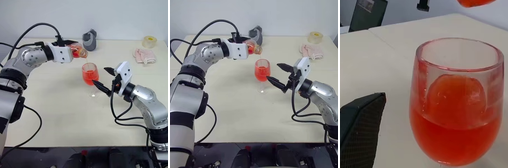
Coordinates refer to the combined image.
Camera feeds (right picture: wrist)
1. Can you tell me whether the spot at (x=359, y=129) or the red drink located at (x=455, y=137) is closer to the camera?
The spot at (x=359, y=129)
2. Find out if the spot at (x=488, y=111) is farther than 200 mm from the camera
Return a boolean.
False
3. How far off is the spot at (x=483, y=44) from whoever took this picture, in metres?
0.164 m
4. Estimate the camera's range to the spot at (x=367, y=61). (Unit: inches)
20.4 in
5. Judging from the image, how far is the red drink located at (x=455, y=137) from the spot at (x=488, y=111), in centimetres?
2.7 cm
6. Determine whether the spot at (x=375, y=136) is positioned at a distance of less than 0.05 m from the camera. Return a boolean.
False
